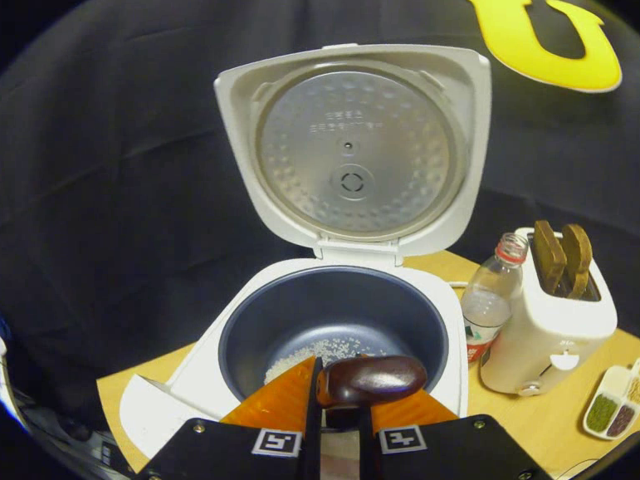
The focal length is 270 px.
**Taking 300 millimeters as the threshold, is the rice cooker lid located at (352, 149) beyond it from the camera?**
no

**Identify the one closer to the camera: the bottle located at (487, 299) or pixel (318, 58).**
Pixel (318, 58), it seems.

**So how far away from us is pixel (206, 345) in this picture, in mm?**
About 212 millimeters.

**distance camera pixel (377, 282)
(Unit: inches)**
Somewhere near 9.9 inches.

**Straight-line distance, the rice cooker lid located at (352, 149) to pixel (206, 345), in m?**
Somewhere around 0.238 meters.

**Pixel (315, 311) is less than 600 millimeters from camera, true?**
yes

